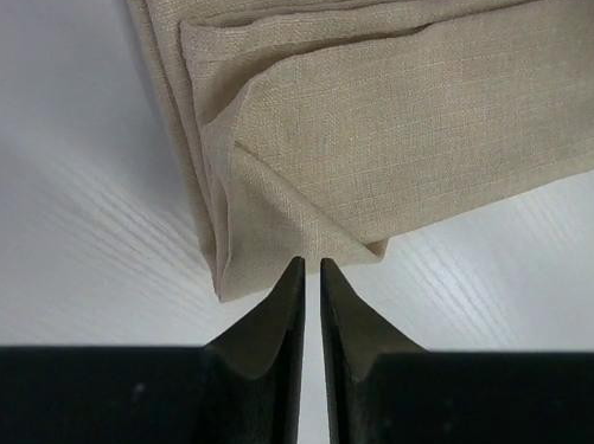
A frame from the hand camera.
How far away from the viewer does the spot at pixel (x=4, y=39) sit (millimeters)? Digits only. 139
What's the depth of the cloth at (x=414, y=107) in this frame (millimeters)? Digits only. 180
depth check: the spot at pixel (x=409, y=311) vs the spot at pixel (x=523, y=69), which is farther spot at pixel (x=409, y=311)
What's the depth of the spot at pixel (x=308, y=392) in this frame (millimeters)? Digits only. 236
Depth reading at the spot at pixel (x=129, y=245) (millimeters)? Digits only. 176
